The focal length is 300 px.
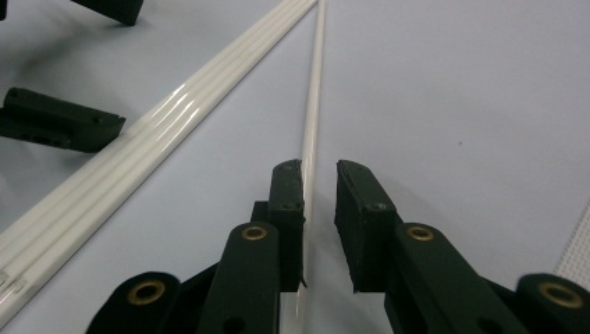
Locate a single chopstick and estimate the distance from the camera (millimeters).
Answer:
(312, 131), 140 millimeters

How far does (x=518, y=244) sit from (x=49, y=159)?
207 millimetres

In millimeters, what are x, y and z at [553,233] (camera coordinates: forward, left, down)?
(109, -94, 24)

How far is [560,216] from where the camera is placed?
0.111 metres

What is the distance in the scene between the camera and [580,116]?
5.13 inches

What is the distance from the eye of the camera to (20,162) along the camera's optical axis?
0.148m

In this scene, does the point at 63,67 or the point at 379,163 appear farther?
the point at 63,67

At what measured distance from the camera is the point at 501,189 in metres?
0.118

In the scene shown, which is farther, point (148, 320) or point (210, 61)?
point (210, 61)

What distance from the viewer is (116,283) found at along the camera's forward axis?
116 mm

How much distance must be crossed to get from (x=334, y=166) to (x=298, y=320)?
6.2cm

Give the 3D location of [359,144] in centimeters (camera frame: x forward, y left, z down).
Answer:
(13.4, -2.9, -1.0)

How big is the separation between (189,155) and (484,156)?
129mm

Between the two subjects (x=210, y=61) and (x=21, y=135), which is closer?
(x=21, y=135)

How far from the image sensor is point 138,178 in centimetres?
13.3

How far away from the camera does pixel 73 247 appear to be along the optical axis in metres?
0.121

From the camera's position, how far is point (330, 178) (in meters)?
0.123
